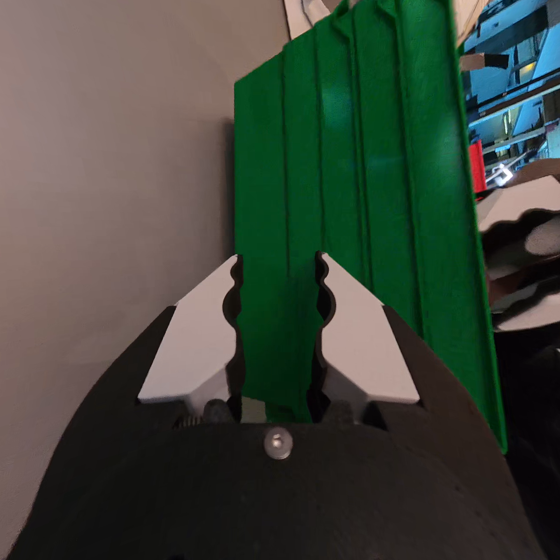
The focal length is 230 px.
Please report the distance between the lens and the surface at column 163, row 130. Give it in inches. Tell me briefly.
The surface at column 163, row 130 is at a depth of 7.2 in.
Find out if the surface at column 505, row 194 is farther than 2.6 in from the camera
Yes.
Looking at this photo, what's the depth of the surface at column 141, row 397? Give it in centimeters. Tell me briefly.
Along the camera's viewing axis, the surface at column 141, row 397 is 6.2 cm out.
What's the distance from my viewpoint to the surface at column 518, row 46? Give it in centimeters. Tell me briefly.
The distance from the camera to the surface at column 518, row 46 is 460.9 cm.
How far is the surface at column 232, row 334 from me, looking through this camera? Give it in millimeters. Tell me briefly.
The distance from the camera to the surface at column 232, row 334 is 79 mm.
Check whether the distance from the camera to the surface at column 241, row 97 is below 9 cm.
No.
